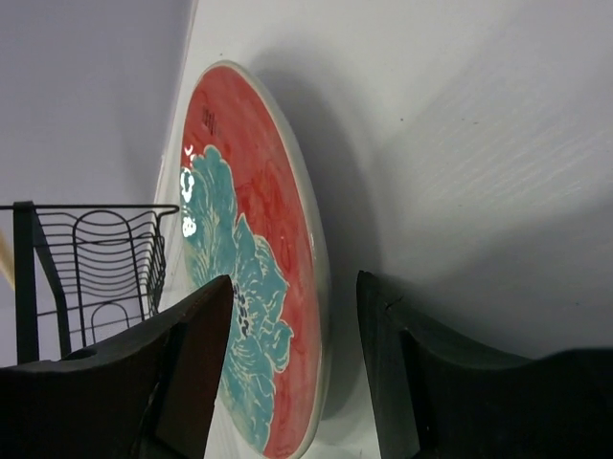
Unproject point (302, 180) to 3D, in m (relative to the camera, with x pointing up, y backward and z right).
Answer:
(0.018, -0.132, -0.002)

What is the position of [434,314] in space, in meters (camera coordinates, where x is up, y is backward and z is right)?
(-0.027, -0.124, 0.041)

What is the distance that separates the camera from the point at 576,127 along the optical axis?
8.2 centimetres

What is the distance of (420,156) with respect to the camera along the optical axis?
0.121 m

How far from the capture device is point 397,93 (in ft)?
0.415

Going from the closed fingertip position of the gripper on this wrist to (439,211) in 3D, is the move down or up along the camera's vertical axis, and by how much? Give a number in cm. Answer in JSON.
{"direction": "up", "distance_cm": 2.6}

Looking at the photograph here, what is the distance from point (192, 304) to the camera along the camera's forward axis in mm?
107

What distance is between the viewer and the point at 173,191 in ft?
1.568

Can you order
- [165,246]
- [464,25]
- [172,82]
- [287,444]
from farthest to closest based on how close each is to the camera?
[165,246] → [172,82] → [287,444] → [464,25]

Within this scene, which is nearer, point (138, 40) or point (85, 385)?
point (85, 385)

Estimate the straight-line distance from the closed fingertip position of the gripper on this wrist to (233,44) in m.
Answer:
0.177

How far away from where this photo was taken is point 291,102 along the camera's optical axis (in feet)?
0.618

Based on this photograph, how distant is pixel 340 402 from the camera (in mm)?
182

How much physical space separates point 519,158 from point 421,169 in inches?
1.26

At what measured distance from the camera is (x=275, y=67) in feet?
0.648

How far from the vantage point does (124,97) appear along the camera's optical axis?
41.8 cm

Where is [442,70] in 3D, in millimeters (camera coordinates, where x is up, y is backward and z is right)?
(47, -110, 39)

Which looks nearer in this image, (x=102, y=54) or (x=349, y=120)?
(x=349, y=120)

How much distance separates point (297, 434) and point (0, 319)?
835mm

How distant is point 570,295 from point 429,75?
0.237ft

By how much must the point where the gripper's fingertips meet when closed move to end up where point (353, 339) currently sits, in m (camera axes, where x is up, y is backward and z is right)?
(-0.028, -0.016, 0.025)

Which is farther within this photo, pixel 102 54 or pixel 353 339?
pixel 102 54

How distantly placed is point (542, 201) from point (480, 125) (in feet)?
0.086

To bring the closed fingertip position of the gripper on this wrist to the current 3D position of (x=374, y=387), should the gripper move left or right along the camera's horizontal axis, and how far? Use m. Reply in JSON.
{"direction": "right", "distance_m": 0.026}

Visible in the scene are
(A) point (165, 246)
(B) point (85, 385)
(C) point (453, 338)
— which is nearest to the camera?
(B) point (85, 385)

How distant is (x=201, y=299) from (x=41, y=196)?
56.5 cm

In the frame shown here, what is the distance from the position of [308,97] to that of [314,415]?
138 millimetres
